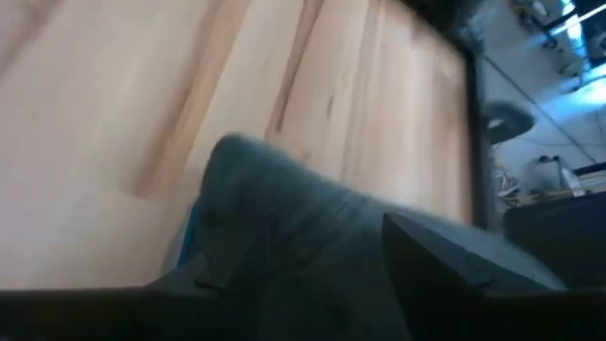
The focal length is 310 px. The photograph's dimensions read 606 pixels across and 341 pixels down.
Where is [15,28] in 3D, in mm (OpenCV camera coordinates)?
(-146, -73, 157)

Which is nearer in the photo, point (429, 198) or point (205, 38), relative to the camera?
point (205, 38)

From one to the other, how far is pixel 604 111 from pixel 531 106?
235.3 centimetres

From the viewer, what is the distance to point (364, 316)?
0.497 feet

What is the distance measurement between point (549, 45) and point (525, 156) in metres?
2.338

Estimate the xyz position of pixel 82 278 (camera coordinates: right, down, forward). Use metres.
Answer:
(-0.103, 0.050, 0.143)

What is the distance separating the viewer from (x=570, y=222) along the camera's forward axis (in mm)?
1803

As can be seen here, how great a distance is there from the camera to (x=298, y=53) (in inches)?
10.47

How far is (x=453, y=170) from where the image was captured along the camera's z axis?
352 mm

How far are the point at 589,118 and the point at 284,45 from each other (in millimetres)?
5177

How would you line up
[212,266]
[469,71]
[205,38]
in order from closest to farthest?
[212,266], [205,38], [469,71]

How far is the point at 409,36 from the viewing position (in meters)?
0.381

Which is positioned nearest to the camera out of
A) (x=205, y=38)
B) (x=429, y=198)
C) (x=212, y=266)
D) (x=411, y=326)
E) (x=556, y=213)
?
(x=212, y=266)

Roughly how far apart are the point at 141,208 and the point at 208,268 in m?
0.121

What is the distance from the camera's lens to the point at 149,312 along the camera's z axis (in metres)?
0.034

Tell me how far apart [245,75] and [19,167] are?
141 mm

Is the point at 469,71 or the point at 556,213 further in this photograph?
the point at 556,213

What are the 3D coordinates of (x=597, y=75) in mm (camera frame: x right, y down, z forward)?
(3744, -1202, 3984)

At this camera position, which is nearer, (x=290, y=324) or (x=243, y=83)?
(x=290, y=324)

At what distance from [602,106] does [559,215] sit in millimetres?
3762

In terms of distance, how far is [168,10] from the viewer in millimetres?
209

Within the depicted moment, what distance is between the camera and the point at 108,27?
18.3 cm

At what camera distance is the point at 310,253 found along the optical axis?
5.64 inches
